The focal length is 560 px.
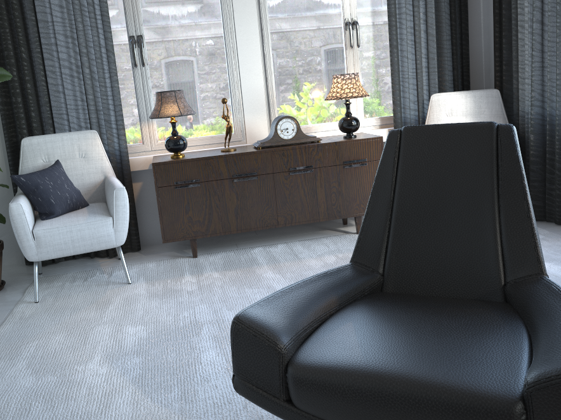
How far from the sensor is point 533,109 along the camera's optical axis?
132 inches

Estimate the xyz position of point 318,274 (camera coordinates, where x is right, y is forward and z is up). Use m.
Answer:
(0.11, 1.65, -0.19)

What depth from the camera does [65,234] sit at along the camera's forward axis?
287 centimetres

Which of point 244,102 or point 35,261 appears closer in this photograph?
point 35,261

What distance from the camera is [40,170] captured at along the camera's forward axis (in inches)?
121

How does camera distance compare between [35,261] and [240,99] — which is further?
[240,99]

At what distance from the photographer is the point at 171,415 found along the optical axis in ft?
5.81

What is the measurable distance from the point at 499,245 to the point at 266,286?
1.44 metres

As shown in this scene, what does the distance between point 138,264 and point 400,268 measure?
2.07 m

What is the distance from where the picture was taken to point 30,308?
2.81 m

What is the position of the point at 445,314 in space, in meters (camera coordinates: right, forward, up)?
(0.42, 1.47, -0.27)

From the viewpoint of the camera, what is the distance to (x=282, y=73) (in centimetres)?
375

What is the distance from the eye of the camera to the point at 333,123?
12.7 feet

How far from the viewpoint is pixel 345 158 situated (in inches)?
135

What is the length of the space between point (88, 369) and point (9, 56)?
207 cm

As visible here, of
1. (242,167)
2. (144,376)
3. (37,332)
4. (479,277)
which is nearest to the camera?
(479,277)

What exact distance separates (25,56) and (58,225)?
114 centimetres

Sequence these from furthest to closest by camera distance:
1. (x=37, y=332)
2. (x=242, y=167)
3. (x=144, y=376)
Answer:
1. (x=242, y=167)
2. (x=37, y=332)
3. (x=144, y=376)

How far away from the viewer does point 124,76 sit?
356 cm

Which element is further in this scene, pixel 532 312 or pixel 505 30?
pixel 505 30

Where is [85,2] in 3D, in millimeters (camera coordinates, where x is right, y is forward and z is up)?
(-1172, 3321, 1254)

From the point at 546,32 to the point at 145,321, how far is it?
273 cm

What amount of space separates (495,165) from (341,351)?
72 centimetres
